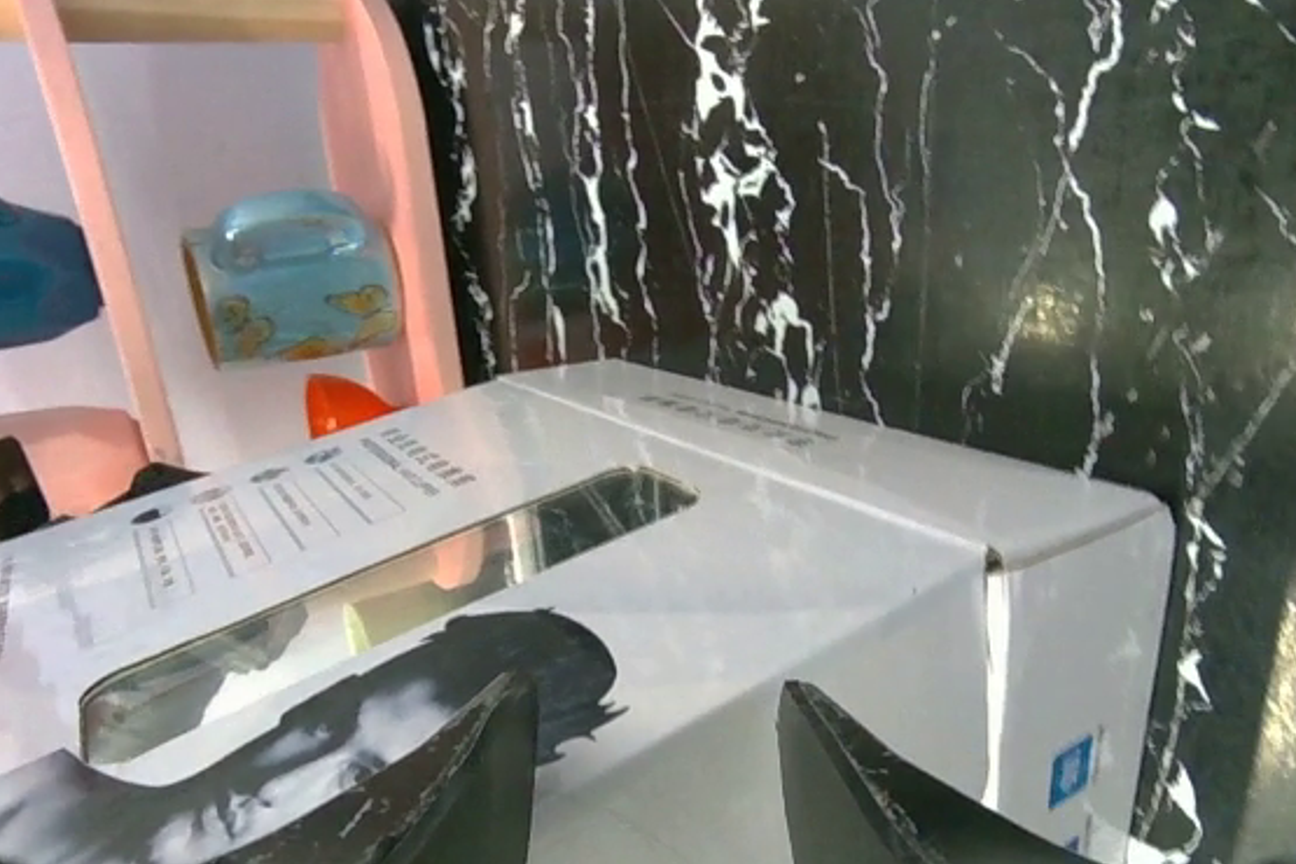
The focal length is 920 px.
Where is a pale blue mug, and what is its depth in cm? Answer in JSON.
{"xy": [293, 276], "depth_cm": 52.9}
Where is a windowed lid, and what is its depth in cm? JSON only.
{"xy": [610, 573], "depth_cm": 20.9}
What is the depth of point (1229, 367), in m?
0.19
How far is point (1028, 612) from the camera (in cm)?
19.2
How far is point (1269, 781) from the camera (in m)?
0.21
